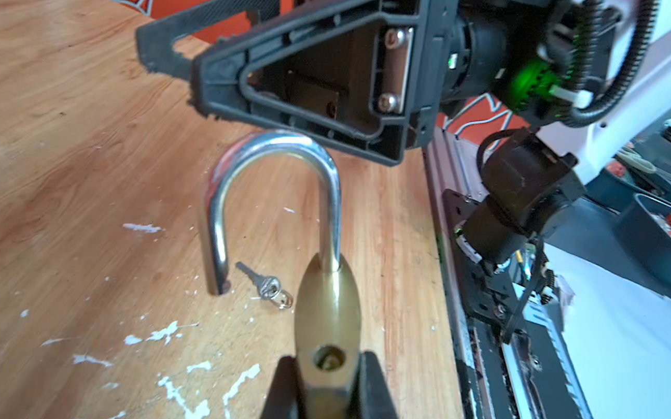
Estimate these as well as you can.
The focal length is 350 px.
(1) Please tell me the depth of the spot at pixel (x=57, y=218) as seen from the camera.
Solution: 26.7 cm.
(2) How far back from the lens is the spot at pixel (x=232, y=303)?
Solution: 28.1 cm.
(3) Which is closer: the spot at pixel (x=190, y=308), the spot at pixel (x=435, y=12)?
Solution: The spot at pixel (x=435, y=12).
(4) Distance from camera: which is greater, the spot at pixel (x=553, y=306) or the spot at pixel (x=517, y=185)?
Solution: The spot at pixel (x=553, y=306).
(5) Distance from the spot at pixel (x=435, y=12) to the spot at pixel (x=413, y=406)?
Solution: 26.5 cm.
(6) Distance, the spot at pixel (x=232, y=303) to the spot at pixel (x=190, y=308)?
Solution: 3.1 cm.
